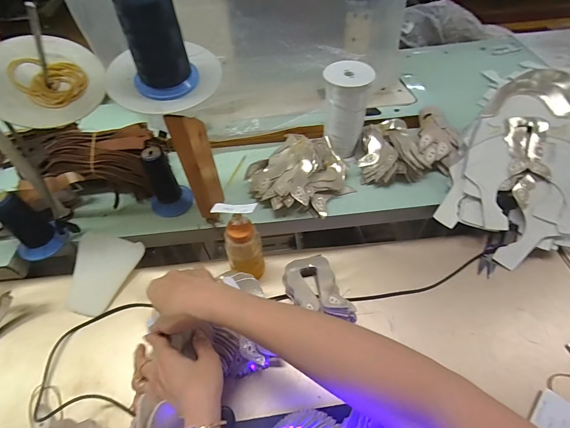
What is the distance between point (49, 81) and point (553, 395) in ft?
2.258

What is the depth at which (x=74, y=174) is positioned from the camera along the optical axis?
52.6cm

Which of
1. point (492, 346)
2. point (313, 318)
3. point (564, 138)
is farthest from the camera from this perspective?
point (564, 138)

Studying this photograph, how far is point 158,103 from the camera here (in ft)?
1.153

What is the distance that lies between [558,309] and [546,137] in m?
0.271

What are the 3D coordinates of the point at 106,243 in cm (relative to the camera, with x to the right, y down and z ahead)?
(-28.2, 4.7, 51.1)

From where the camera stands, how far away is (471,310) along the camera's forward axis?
468mm

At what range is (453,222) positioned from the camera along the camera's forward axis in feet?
1.682

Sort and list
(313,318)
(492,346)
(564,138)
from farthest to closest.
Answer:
(564,138), (492,346), (313,318)

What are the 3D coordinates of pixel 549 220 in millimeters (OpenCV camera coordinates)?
(397, 10, 484)

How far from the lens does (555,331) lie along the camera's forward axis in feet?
1.431

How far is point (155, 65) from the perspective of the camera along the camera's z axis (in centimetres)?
34.3

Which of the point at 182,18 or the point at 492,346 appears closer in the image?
the point at 492,346

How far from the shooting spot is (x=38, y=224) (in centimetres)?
49.1

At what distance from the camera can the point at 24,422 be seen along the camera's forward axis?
393 mm

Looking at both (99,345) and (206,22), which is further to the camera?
(206,22)

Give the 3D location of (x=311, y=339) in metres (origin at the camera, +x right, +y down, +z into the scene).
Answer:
(0.021, 0.101, 0.259)

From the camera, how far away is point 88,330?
1.503 feet

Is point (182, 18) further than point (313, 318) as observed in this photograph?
Yes

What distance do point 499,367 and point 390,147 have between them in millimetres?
358

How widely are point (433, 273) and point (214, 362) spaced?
0.346m

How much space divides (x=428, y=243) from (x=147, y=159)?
0.456 m

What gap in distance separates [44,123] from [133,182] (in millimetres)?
210
